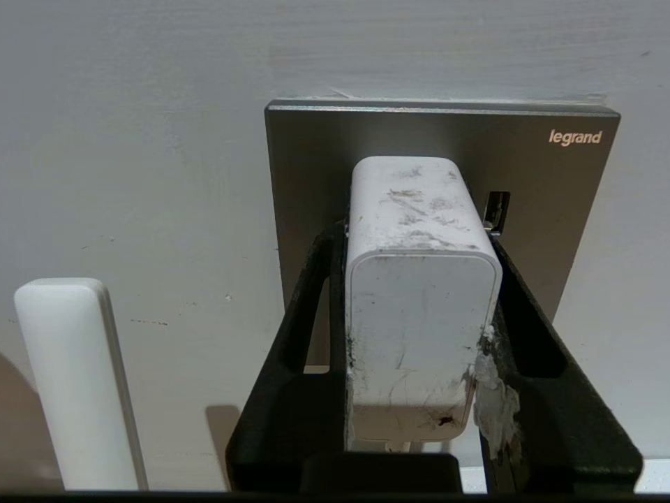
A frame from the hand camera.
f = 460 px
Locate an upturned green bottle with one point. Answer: no upturned green bottle in this image
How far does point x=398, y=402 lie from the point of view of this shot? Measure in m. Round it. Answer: 0.10 meters
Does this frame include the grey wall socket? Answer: yes
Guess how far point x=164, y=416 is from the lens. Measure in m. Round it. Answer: 0.19 meters
